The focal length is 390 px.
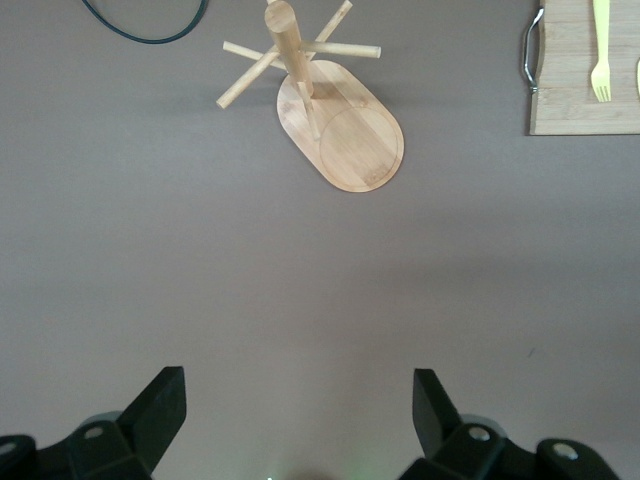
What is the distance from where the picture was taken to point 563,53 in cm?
55.7

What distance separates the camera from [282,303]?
64.9 cm

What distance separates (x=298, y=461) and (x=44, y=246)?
1.895 feet

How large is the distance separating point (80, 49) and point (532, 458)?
735mm

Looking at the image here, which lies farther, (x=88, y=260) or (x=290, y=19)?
(x=88, y=260)

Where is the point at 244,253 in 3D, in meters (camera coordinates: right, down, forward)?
(-0.129, 0.015, 0.635)

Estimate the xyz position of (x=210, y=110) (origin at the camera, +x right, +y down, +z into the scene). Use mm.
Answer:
(-174, -207, 598)

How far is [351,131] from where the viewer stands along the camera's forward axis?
590 millimetres

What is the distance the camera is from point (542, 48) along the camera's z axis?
561 millimetres

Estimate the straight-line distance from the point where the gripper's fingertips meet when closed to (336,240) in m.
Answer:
0.470

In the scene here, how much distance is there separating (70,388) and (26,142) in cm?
42.6

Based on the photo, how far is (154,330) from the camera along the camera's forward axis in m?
0.662

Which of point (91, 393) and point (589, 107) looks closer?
point (589, 107)

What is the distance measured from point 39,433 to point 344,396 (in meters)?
0.561

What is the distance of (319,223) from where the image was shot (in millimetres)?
625

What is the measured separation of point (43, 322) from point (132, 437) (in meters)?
0.700

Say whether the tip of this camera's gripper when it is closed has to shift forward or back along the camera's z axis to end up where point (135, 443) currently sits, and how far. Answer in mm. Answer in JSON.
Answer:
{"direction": "back", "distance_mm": 49}

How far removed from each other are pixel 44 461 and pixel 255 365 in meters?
0.590

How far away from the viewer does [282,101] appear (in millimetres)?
584

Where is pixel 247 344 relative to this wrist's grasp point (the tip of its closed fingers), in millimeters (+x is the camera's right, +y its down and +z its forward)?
(-119, 109, 499)

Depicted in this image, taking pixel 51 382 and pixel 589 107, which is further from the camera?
pixel 51 382

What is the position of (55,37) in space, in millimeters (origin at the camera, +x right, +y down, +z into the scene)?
(-406, -314, 583)

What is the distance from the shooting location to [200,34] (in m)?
0.579

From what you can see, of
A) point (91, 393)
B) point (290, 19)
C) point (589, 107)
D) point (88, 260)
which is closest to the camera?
point (290, 19)

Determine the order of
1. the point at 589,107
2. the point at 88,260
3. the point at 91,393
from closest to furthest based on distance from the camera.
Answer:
the point at 589,107 → the point at 88,260 → the point at 91,393

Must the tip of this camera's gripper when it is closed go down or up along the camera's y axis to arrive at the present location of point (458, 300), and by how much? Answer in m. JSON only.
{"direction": "down", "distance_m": 0.031}

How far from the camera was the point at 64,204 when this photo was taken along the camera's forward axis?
24.69 inches
